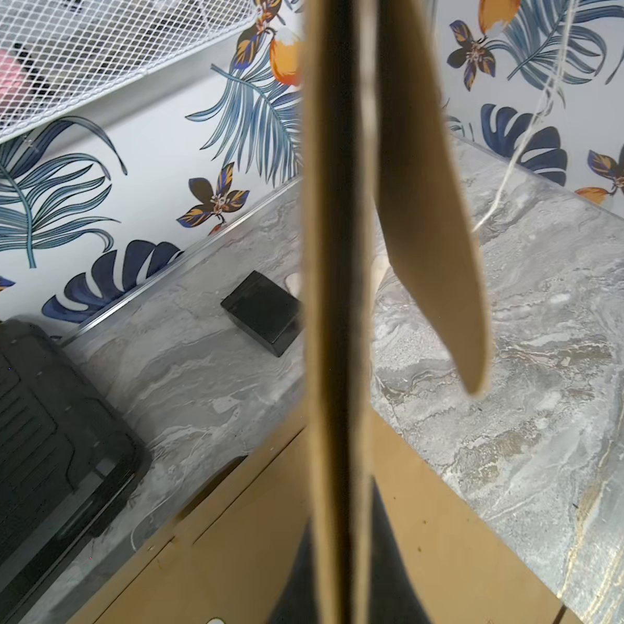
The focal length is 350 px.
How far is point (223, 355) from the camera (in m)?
0.493
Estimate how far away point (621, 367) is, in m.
0.463
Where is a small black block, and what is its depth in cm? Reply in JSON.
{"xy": [263, 308], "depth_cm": 48.3}
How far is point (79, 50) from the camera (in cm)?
25.1
